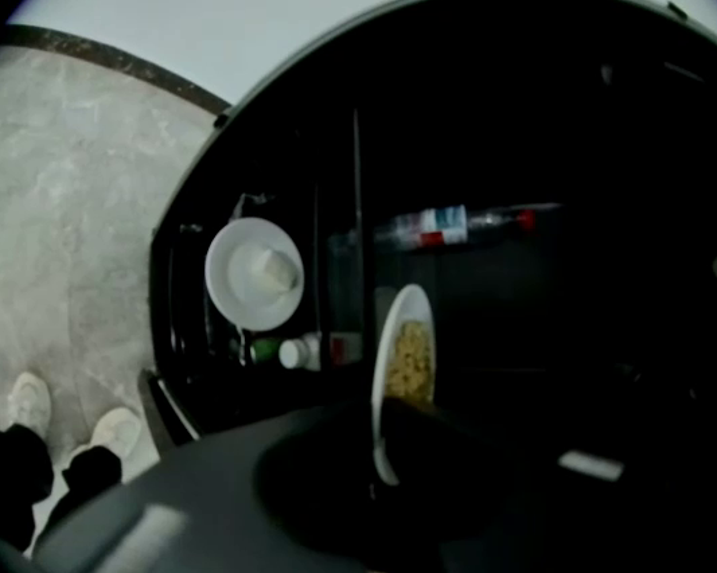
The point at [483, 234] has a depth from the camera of 28.1 centimeters.
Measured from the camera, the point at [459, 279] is 31.4 centimeters away.
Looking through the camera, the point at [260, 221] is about 26.1 centimeters away.
